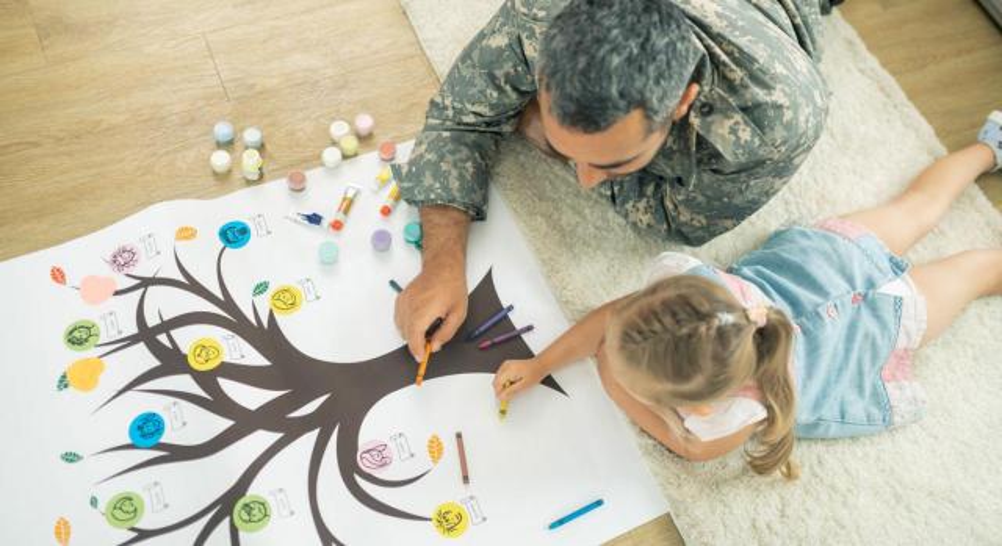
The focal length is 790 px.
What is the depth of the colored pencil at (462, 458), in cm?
121.7
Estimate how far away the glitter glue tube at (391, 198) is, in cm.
140.4
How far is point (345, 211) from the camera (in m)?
1.381
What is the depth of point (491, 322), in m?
1.318
